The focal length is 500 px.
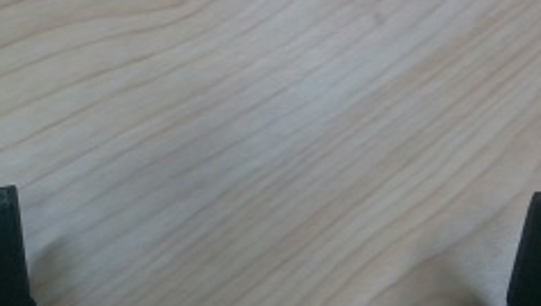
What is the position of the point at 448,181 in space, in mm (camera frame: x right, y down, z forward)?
(39, 7, 113)

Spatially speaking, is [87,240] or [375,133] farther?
[375,133]

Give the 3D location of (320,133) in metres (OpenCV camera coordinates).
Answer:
(0.011, -0.004, 0.115)

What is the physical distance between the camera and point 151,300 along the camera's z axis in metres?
0.092

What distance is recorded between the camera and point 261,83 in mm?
119

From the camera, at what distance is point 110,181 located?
4.03 inches

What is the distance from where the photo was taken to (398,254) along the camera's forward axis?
0.104 meters

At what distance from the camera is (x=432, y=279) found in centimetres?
10.2

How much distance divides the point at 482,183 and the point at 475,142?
10 millimetres

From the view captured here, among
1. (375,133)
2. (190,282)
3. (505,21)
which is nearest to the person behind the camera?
(190,282)

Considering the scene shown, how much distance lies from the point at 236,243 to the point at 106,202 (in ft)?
0.093

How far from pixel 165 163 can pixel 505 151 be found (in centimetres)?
7.7

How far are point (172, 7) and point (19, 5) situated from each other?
0.125 feet

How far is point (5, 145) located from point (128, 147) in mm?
27

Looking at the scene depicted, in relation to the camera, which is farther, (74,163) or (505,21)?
(505,21)

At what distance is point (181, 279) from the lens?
9.5cm

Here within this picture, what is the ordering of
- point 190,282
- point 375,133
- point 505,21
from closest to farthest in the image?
point 190,282 → point 375,133 → point 505,21

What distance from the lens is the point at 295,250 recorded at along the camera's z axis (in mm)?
101

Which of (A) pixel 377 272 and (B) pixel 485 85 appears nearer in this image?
(A) pixel 377 272

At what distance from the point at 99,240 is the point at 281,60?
6.1 cm

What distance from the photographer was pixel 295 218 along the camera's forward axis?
104 millimetres

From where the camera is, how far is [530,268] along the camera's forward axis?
8.4 cm

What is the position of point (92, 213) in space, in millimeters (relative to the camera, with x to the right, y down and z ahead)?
(-37, 12, 99)
